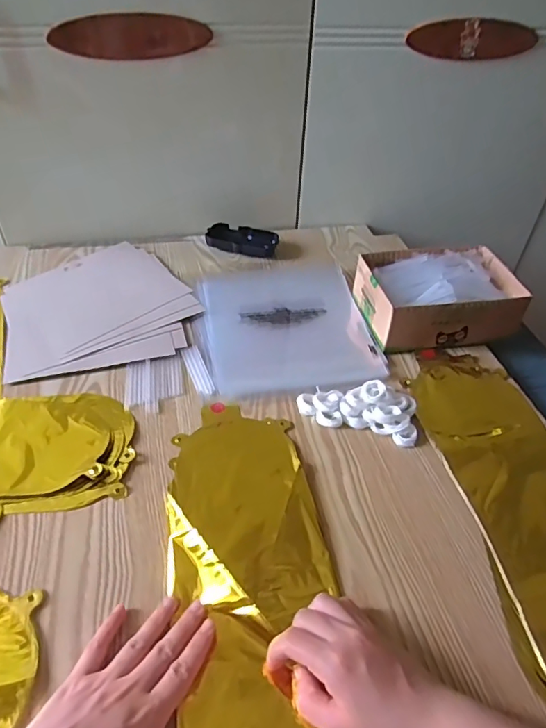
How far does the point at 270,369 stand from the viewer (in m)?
0.602

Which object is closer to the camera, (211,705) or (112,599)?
(211,705)

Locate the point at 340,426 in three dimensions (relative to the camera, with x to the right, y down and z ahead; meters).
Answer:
(0.073, 0.067, 0.539)

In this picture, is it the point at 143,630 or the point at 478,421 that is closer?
the point at 143,630

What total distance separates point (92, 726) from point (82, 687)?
33mm

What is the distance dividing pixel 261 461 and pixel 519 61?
73.4 centimetres

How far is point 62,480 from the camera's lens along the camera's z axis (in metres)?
0.475

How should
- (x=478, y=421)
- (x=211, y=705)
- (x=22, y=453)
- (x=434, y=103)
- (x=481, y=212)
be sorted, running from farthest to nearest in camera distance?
(x=481, y=212), (x=434, y=103), (x=478, y=421), (x=22, y=453), (x=211, y=705)

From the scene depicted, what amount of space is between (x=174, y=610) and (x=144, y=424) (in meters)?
0.200

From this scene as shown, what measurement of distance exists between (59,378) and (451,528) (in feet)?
1.467

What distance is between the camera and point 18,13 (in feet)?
1.926

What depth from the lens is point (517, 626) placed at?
1.319 ft

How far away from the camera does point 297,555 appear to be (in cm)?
43.1

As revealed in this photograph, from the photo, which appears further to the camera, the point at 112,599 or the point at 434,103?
the point at 434,103

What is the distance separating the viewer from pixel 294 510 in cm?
45.8

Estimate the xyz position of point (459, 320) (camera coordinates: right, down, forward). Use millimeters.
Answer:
(229, -53, 610)

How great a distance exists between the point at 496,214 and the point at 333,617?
0.815 metres

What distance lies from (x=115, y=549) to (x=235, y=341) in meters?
0.288

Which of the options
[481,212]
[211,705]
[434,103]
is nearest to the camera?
[211,705]

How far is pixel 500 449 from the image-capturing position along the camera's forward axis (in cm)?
52.1

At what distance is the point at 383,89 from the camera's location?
0.841 metres

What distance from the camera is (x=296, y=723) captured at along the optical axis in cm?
34.6

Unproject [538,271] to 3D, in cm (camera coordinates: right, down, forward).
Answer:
(89.5, -31.0, 167.4)
